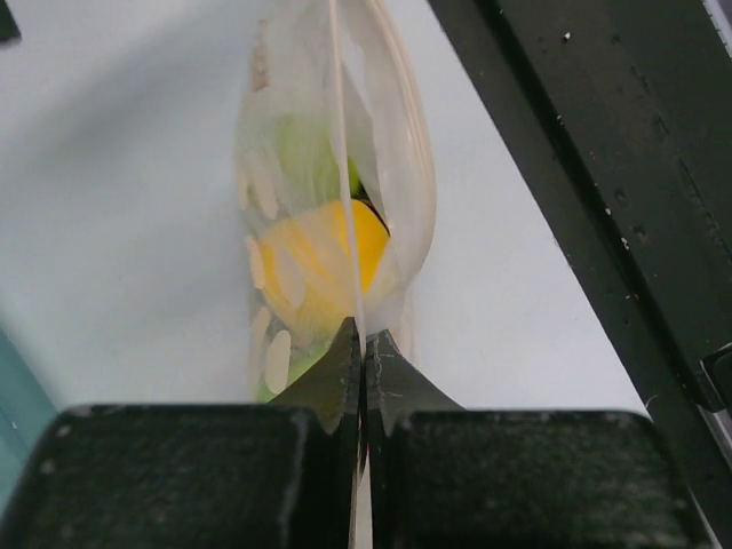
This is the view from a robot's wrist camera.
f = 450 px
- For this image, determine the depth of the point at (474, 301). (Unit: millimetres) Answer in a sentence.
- The point at (474, 301) appears at a camera distance of 342 millimeters.
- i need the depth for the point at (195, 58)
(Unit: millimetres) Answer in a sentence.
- From where the picture was taken, the point at (195, 58) is about 345 millimeters away.
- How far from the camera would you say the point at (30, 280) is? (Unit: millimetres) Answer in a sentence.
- Seen from the camera, the point at (30, 280) lies at a depth of 376 millimeters.
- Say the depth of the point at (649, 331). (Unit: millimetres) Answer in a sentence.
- Looking through the camera, the point at (649, 331) is about 335 millimeters away.
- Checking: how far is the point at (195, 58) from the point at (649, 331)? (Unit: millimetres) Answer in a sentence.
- The direct distance between the point at (195, 58) and the point at (649, 331) works out to 406 millimeters.
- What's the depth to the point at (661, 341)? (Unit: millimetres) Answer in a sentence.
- Judging by eye, the point at (661, 341) is 334 millimeters from the camera.
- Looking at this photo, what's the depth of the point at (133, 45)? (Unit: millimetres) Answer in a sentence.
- Seen from the camera, the point at (133, 45) lies at a depth of 349 millimeters.
